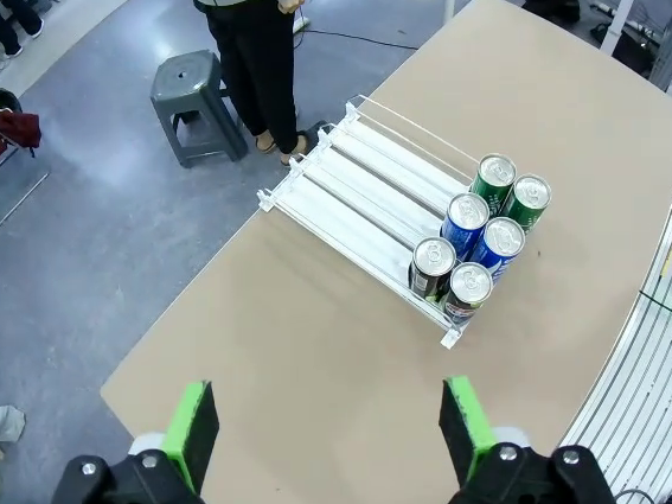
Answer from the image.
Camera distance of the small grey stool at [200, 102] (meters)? 1.530 meters
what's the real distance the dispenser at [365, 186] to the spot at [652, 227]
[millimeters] 528 millimeters
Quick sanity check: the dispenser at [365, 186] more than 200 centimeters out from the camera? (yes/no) No
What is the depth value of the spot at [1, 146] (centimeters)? 163.8 centimeters
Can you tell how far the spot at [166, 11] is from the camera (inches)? 94.8 inches
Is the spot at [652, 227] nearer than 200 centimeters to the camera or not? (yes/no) Yes
